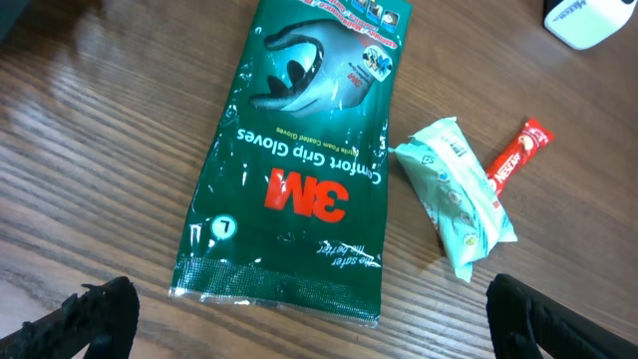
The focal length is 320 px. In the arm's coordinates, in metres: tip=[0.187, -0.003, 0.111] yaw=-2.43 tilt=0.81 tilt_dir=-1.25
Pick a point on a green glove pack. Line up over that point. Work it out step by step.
Green glove pack: pixel (282, 244)
Going straight down, the gripper lands at: (246, 281)
Gap right in the picture: about 0.022 m
Gap up in the picture: about 0.024 m
Picture right, in the arm's axes = (cos(yaw), sin(yaw)) = (cos(-2.43), sin(-2.43)) = (-0.757, -0.653)
Picture up, in the arm's axes = (-sin(yaw), cos(yaw)) = (0.653, -0.757)
Move = gap right * picture right + gap up * picture up = 0.022 * (-0.757, -0.653) + 0.024 * (0.653, -0.757) = (-0.001, -0.033) m
Target = tip + move = (0.187, -0.003) + (-0.001, -0.033) = (0.186, -0.036) m
Length of the move = sqrt((-0.001)^2 + (-0.033)^2) = 0.033 m
Lined up before moving (within 0.02 m)? 0.033 >= 0.02, so no
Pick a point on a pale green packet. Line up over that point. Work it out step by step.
Pale green packet: pixel (437, 159)
Going straight down, the gripper lands at: (246, 281)
Gap right in the picture: about 0.139 m
Gap up in the picture: about 0.093 m
Picture right, in the arm's axes = (cos(yaw), sin(yaw)) = (cos(-2.43), sin(-2.43)) = (-0.757, -0.653)
Picture up, in the arm's axes = (-sin(yaw), cos(yaw)) = (0.653, -0.757)
Move = gap right * picture right + gap up * picture up = 0.139 * (-0.757, -0.653) + 0.093 * (0.653, -0.757) = (-0.044, -0.161) m
Target = tip + move = (0.187, -0.003) + (-0.044, -0.161) = (0.143, -0.164) m
Length of the move = sqrt((-0.044)^2 + (-0.161)^2) = 0.167 m
Lined up before moving (within 0.02 m)? 0.167 >= 0.02, so no
